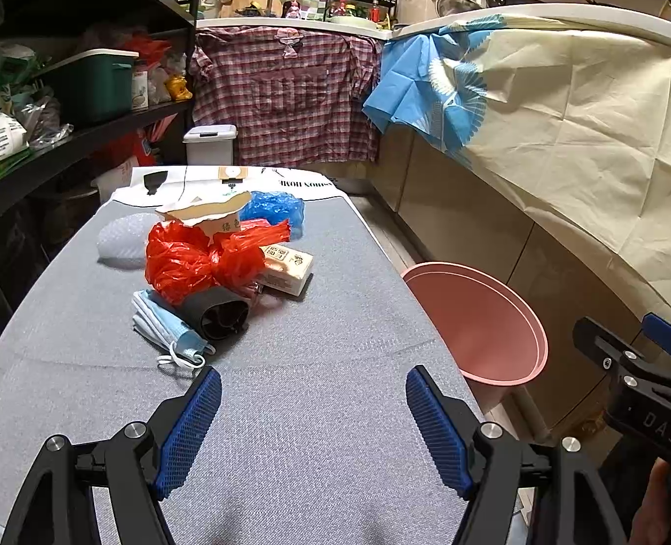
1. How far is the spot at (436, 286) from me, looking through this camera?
Close to 49.3 centimetres.
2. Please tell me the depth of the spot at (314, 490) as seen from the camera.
It's about 15.3 centimetres away.
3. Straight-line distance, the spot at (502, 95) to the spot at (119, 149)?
That's roughly 92.0 centimetres.
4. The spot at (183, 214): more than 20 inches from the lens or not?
No
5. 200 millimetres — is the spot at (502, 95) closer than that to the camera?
No
